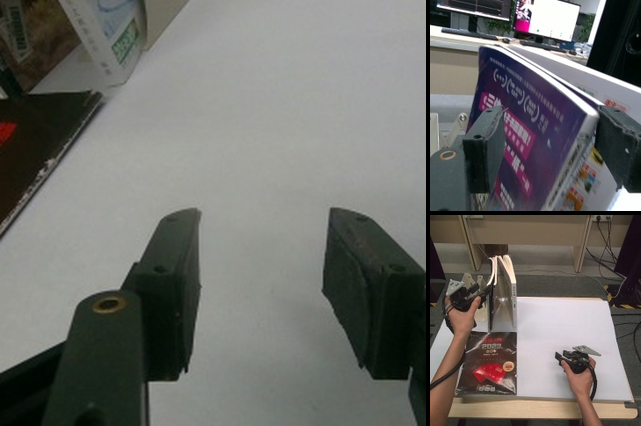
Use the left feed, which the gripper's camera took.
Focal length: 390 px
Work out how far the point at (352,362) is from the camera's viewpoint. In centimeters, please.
11.6
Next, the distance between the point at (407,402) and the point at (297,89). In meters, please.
0.165
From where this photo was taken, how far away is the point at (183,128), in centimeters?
22.8
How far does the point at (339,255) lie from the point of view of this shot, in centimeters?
8.9
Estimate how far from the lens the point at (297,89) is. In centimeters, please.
21.6
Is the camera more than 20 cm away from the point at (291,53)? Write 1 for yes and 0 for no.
1
